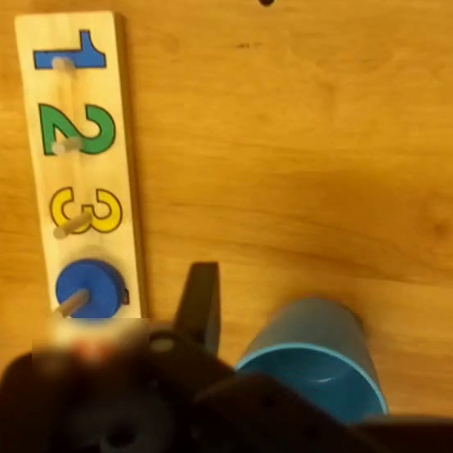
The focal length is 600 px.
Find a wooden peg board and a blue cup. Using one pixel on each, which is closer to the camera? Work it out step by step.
Wooden peg board: at (79, 165), depth ≈ 32.9 cm
Blue cup: at (316, 346), depth ≈ 26.3 cm
Depths: 26.3 < 32.9
Closer to the camera: blue cup
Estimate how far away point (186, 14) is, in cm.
31.4
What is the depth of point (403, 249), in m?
0.330
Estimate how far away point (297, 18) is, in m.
0.307
